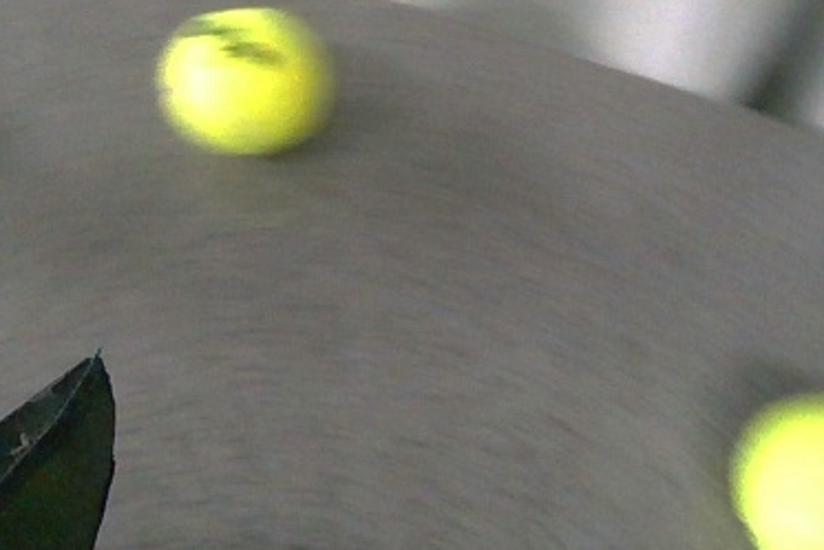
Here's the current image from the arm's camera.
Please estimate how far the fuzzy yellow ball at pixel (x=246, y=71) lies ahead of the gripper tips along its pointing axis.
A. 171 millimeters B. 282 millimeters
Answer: B. 282 millimeters
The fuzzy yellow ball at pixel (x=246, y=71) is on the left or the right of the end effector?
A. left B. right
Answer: A. left
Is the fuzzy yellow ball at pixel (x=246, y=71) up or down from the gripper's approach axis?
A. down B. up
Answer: A. down
